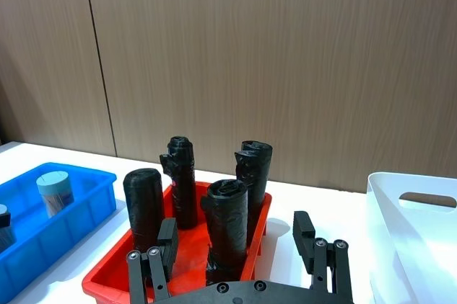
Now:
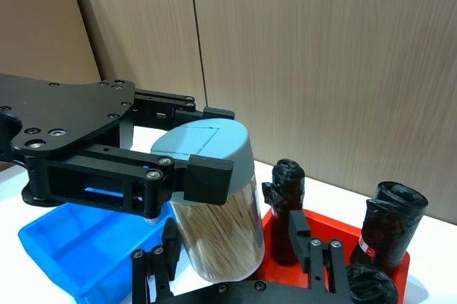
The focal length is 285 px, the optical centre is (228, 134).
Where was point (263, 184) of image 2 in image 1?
[161, 156]
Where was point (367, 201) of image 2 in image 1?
[236, 153]
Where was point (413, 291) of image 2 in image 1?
[280, 229]
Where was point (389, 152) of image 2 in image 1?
[259, 137]
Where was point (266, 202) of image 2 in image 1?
[164, 172]
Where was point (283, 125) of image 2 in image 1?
[179, 127]
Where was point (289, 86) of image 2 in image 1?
[181, 93]
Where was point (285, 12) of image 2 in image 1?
[173, 33]
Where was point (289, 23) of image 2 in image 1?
[177, 42]
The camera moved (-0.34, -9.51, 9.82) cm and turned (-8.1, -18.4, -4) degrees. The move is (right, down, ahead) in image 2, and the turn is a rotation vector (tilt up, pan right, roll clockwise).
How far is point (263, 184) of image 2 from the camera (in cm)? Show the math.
Same point in image 1: (161, 156)
Lens distortion: small
Corrected for the turn = (161, 156) rotated by (8.1, 18.4, 4) degrees = (254, 114)
Parallax in y = 114 - 184 = -70 px
Pixels from centre = 114 - 134 = -20 px
Depth = (focal length · move down - pixels from centre · move ahead) / parallax = (285 · (-9.51) - (-20) · 9.82) / (-70) = (-2710.35 - (-196.4)) / (-70) = -2513.95 / (-70) = 35.9 cm
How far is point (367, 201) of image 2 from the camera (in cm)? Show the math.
Same point in image 1: (236, 153)
Lens distortion: small
Corrected for the turn = (236, 153) rotated by (8.1, 18.4, 4) degrees = (332, 116)
Parallax in y = 116 - 201 = -85 px
Pixels from centre = 116 - 134 = -18 px
Depth = (focal length · move down - pixels from centre · move ahead) / parallax = (285 · (-9.51) - (-18) · 9.82) / (-85) = (-2710.35 - (-176.76)) / (-85) = -2533.59 / (-85) = 29.8 cm
